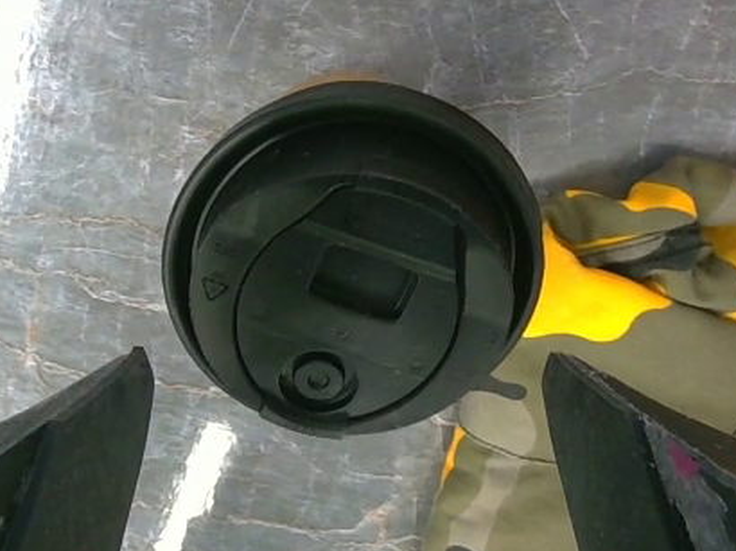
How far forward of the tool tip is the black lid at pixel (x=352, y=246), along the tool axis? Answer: 1.7 centimetres
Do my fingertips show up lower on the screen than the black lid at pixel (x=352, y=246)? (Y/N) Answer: Y
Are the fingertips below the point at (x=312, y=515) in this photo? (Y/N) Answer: N
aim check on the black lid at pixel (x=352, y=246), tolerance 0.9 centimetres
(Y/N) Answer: N
